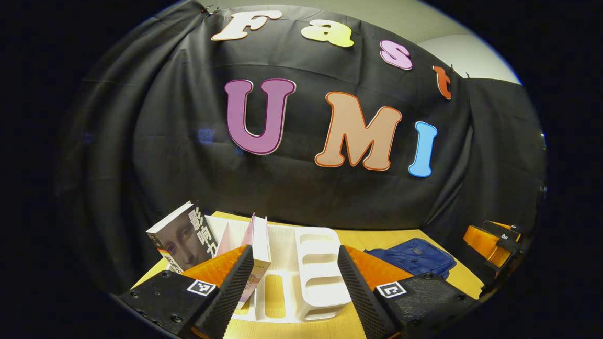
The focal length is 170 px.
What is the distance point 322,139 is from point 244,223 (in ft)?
1.329

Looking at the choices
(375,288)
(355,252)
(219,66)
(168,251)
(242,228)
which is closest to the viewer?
(375,288)

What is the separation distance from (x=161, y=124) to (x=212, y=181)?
0.364 m

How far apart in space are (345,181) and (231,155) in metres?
0.466

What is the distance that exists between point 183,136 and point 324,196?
64.6cm

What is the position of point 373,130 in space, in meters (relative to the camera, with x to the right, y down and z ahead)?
(0.269, -0.171, 0.575)

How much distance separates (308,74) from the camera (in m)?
0.514

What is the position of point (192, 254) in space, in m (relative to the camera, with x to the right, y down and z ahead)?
(-0.217, 0.189, 0.240)

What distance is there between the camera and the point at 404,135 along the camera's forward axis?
0.601 meters

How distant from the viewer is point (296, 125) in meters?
0.565

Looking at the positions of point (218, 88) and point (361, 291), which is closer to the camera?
point (361, 291)

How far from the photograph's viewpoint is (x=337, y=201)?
685mm

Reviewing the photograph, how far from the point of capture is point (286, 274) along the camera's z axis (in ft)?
1.282

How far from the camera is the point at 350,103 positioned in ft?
1.772

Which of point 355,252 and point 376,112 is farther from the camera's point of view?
point 376,112

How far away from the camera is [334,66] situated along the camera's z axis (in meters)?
0.515

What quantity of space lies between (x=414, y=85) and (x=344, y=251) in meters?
0.813

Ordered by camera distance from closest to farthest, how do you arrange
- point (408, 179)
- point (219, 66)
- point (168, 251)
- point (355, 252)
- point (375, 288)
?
1. point (375, 288)
2. point (355, 252)
3. point (168, 251)
4. point (219, 66)
5. point (408, 179)

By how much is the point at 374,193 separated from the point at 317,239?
43.1 centimetres

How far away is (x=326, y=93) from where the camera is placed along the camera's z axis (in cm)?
53.2

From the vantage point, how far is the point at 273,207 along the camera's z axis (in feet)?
2.297

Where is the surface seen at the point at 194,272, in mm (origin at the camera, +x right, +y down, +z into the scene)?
(-69, 74, 71)

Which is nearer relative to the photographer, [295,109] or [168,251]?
[168,251]
